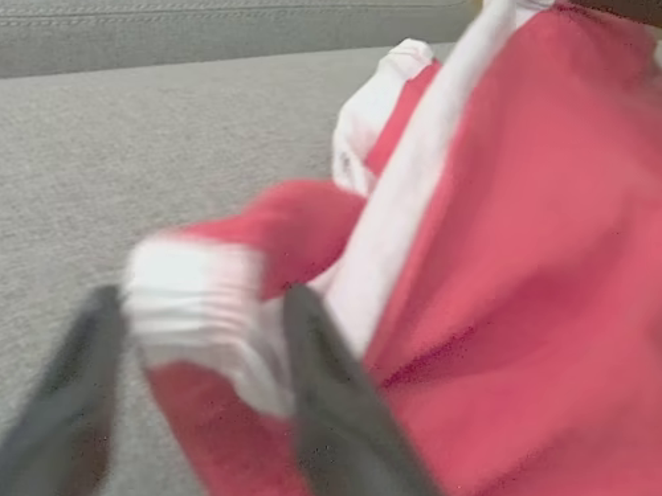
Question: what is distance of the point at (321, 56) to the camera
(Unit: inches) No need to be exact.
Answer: 14

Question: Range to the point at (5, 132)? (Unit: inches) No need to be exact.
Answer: 8

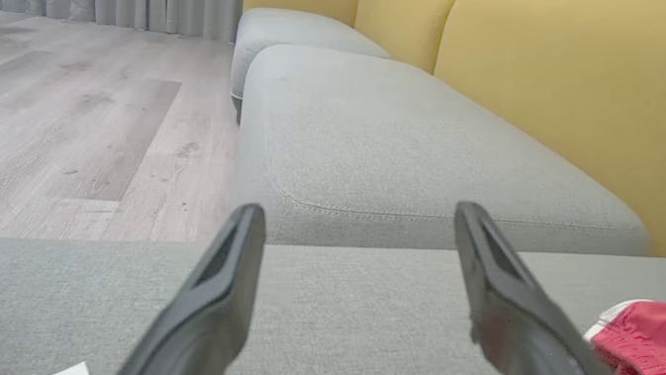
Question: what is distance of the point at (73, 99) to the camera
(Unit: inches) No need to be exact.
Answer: 70

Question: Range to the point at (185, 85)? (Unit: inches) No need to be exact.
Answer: 86

